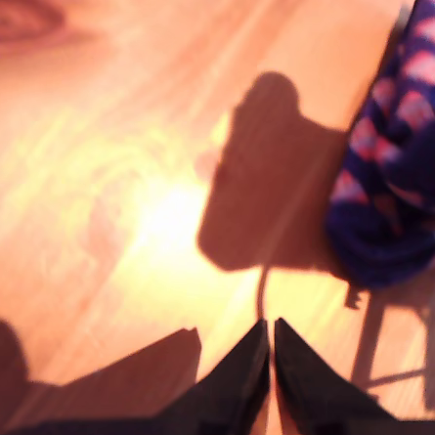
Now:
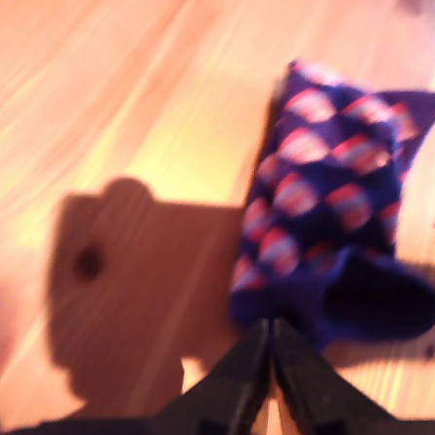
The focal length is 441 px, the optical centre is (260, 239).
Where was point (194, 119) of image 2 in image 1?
[315, 38]
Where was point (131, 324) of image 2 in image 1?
[240, 231]
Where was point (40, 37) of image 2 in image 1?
out of view
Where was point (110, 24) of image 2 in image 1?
out of view
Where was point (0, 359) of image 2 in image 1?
[125, 242]
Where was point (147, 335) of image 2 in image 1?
[252, 244]
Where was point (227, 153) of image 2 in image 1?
[343, 78]
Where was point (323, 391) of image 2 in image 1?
on the gripper
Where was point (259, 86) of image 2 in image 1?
[381, 12]
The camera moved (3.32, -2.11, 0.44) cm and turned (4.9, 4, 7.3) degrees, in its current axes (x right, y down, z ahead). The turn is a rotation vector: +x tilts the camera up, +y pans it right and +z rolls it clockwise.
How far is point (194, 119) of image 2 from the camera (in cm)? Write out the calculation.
Same point in image 1: (315, 38)
Lens distortion: small
Corrected for the turn = (315, 38) rotated by (-4.9, -4, -7.3) degrees = (260, 79)
Disparity in x = 260 - 194 = 66 px
Pixels from centre = 260 - 260 = 0 px
Depth = (focal length * move right - pixels from centre * move ahead) / disparity = (441 * 3.32 - 0 * 0.44) / 66 = (1464.12 - 0) / 66 = 1464.12 / 66 = 22.2 cm
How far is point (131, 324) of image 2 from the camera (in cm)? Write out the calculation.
Same point in image 1: (240, 231)
Lens distortion: small
Corrected for the turn = (240, 231) rotated by (-4.9, -4, -7.3) degrees = (211, 273)
Disparity in x = 211 - 131 = 80 px
Pixels from centre = 211 - 260 = -49 px
Depth = (focal length * move right - pixels from centre * move ahead) / disparity = (441 * 3.32 - (-49) * 0.44) / 80 = (1464.12 - (-21.56)) / 80 = 1485.68 / 80 = 18.6 cm
